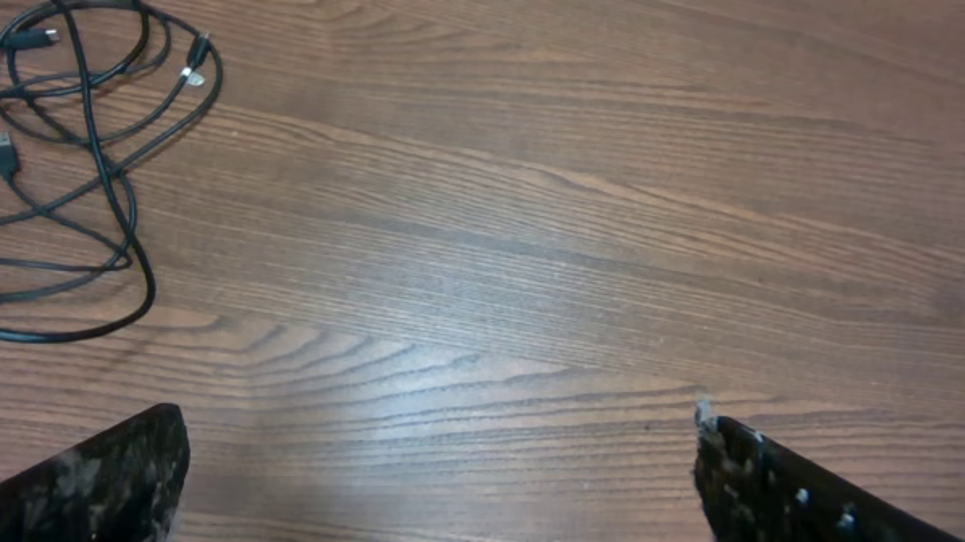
The off-center distance of the black plug at x=2, y=152 from the gripper centerline is 30 centimeters left.
The forward offset of the black plug at x=2, y=152 from the gripper's fingertips along the gripper's pointing direction is 27 centimeters.
